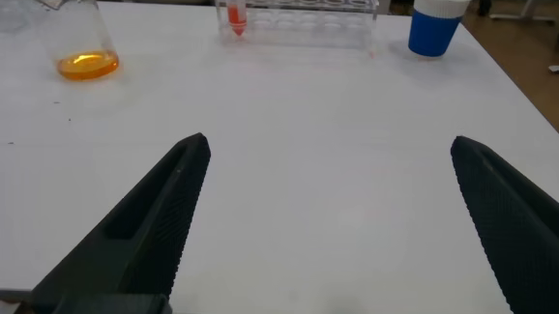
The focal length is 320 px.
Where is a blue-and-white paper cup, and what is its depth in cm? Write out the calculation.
Pixel: (441, 0)
Endpoints: (412, 18), (458, 23)
Size in pixels = √((458 - 412)² + (23 - 18)²) = 46 px
Actual size ≈ 6.4 cm
Distance from the camera = focal length · actual size / size in pixels = 320 · 6.4 / 46 = 44.5 cm
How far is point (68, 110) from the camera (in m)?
0.366
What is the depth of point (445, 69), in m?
0.474
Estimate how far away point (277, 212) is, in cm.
27.5
